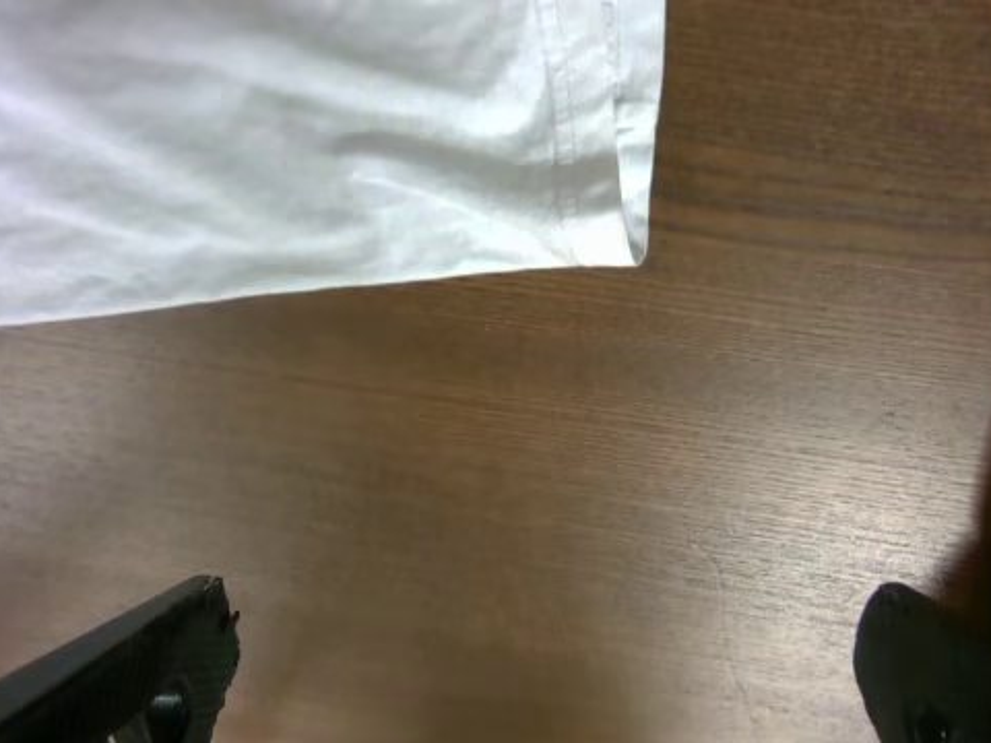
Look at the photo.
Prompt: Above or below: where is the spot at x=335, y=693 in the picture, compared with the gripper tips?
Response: below

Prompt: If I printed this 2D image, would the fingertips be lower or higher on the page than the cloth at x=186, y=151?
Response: lower

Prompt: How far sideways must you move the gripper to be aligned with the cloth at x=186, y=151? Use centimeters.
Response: left by 12.6 centimeters

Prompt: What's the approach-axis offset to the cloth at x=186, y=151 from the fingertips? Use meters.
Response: 0.170 meters

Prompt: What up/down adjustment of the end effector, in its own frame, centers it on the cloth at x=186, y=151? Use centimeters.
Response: up by 4.4 centimeters

